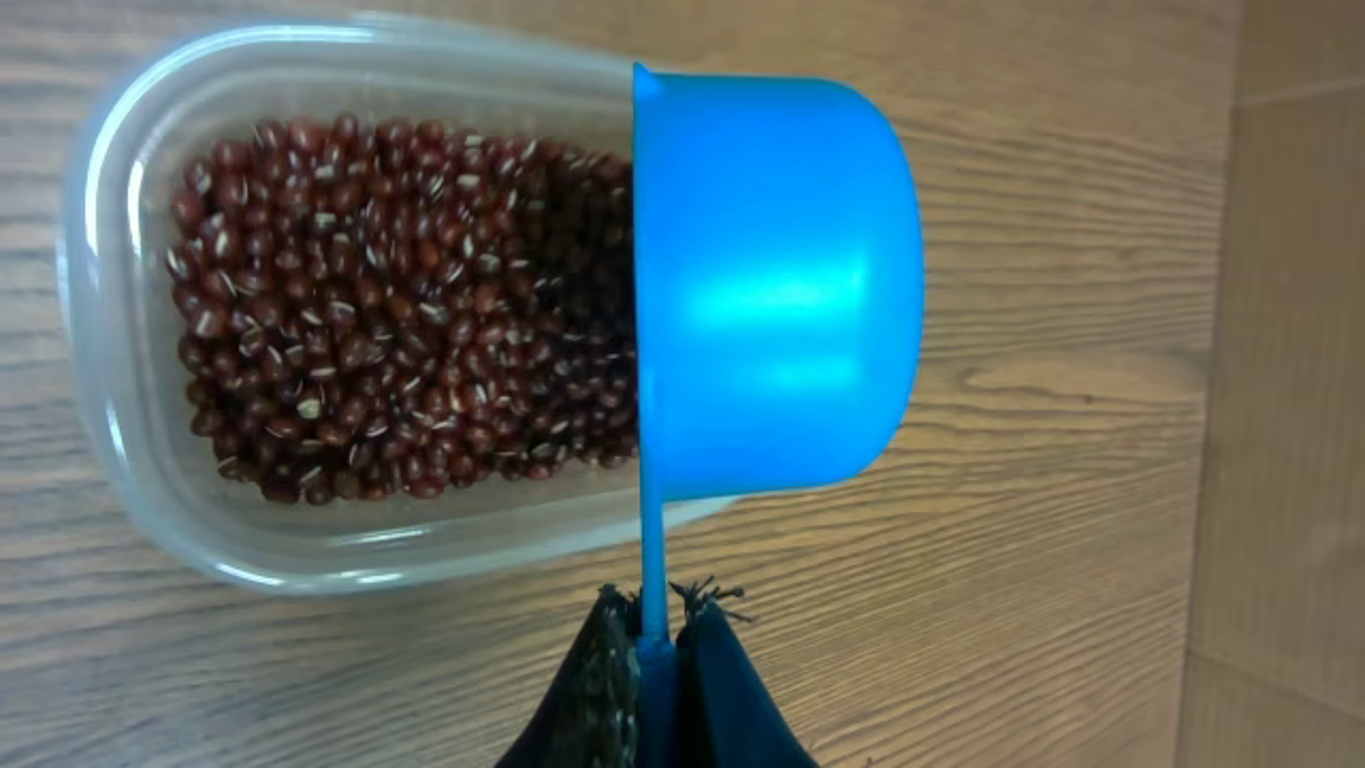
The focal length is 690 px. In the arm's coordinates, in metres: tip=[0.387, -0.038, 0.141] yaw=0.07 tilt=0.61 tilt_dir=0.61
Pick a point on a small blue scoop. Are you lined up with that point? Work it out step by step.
Small blue scoop: pixel (779, 252)
Going straight down, the gripper lands at: (484, 477)
Gap right in the image ~ 0.019 m
Gap up in the image ~ 0.052 m
Image right, in the arm's axes = (cos(yaw), sin(yaw)) = (cos(0.07), sin(0.07)) = (0.998, 0.070)
Image up, in the arm's axes = (-sin(yaw), cos(yaw)) = (-0.070, 0.998)
Move = gap right * image right + gap up * image up = 0.019 * (0.998, 0.070) + 0.052 * (-0.070, 0.998) = (0.015, 0.053) m
Goal = tip + move = (0.387, -0.038) + (0.015, 0.053) = (0.402, 0.015) m
Length of the move = sqrt(0.015**2 + 0.053**2) = 0.055 m
Lined up (within 0.02 m)? 0.055 >= 0.02, so no
